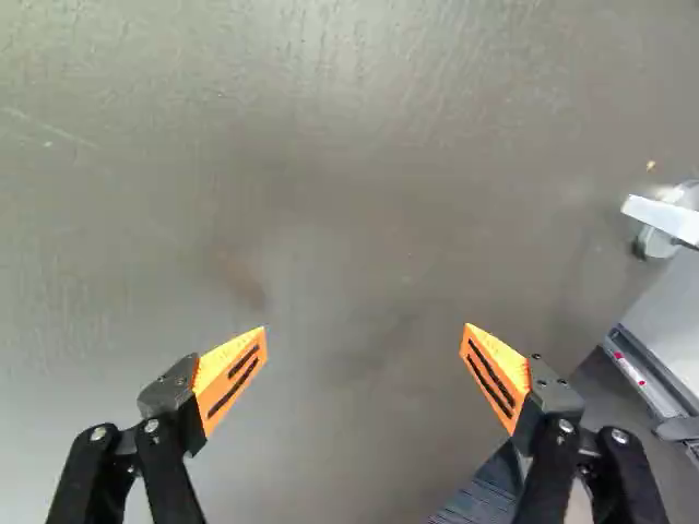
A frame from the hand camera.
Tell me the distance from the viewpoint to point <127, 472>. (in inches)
The depth is 4 in.
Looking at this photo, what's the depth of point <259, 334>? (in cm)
It's about 16 cm away.
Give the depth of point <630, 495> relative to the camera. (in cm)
Somewhere near 8 cm.
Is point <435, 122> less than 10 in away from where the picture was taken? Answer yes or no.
Yes.
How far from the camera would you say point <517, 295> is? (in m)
I'd say 0.23 m.
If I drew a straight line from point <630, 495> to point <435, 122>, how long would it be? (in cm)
17 cm
